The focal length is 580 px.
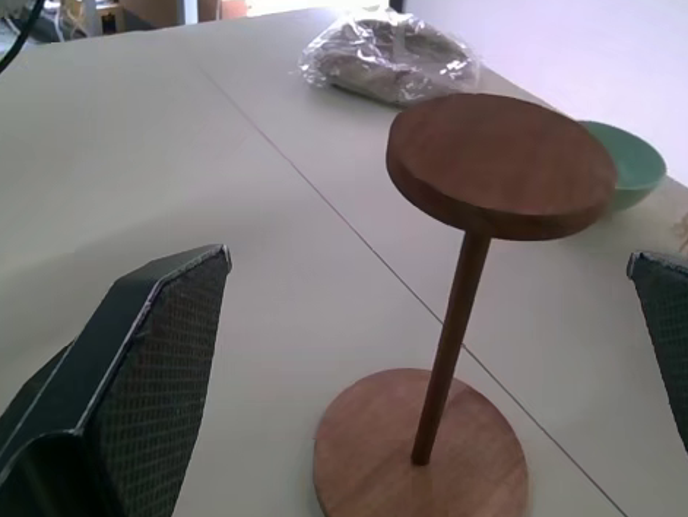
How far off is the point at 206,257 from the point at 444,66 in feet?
2.326

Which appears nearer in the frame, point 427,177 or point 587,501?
point 427,177

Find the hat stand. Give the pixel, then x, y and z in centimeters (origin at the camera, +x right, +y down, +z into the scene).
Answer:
[462, 316], at (5.7, 2.8, 28.0)

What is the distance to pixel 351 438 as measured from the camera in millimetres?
372

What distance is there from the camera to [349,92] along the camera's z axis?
714mm

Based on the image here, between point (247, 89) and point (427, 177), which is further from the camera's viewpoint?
point (247, 89)

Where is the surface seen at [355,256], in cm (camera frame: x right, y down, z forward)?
(1.0, -0.2, 50.3)

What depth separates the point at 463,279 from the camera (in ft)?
0.876

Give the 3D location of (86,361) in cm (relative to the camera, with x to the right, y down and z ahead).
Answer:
(-2.8, 1.1, 6.4)

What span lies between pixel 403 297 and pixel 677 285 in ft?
1.262

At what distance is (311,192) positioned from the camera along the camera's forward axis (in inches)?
22.18

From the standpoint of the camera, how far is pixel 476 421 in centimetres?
38.8

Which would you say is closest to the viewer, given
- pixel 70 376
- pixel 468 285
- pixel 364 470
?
pixel 70 376

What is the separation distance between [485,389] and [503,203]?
0.254m

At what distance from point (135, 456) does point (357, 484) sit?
307 millimetres

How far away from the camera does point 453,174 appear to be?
20.4cm

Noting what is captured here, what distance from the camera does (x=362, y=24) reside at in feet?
2.546

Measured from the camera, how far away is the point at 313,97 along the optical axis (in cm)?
70.3
